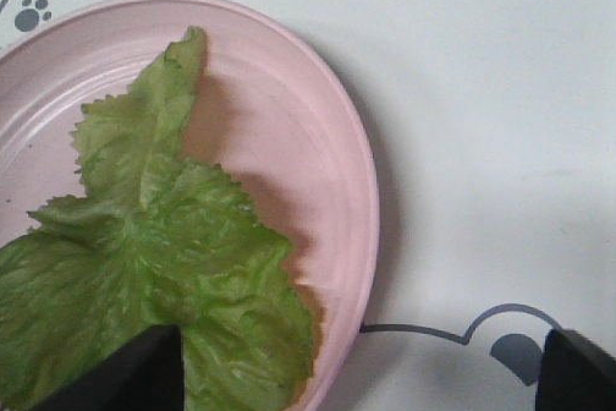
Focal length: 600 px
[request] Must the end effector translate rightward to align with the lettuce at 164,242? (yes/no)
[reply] No
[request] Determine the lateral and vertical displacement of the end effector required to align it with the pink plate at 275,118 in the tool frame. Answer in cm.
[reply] In the gripper's frame, pointing the fingers straight at the pink plate at 275,118 calls for a shift of 3.4 cm to the left and 2.4 cm up.
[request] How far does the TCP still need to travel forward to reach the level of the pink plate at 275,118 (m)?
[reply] Estimated 0.132 m.
